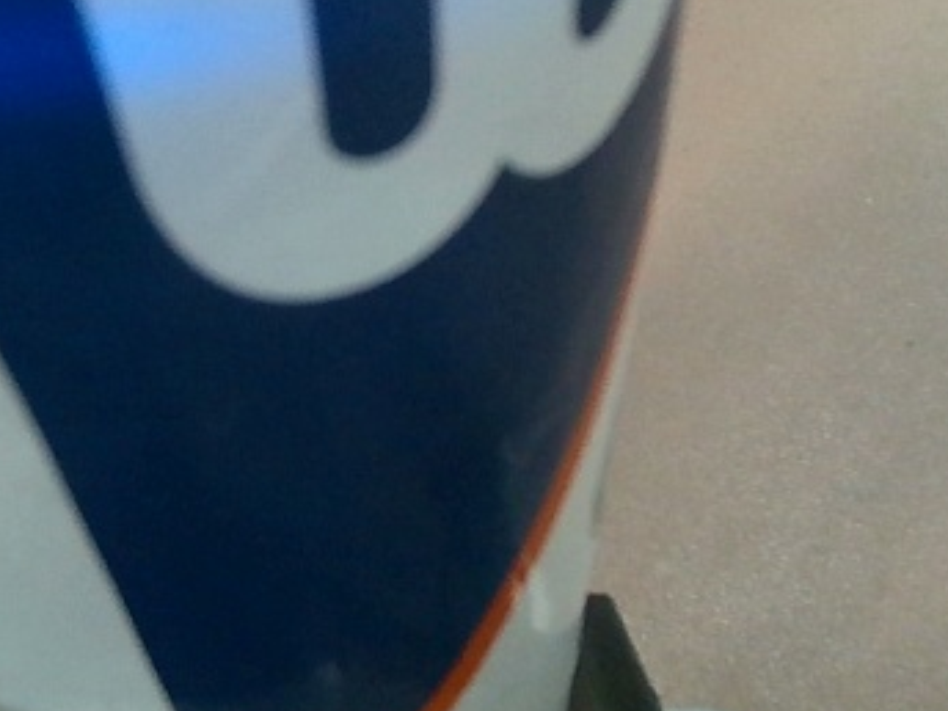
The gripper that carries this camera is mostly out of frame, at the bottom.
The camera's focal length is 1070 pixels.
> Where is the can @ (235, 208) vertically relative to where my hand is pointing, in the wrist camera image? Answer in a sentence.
In the gripper's frame, the can @ (235, 208) sits relative to its pointing line, up or down, at 7.5cm up.
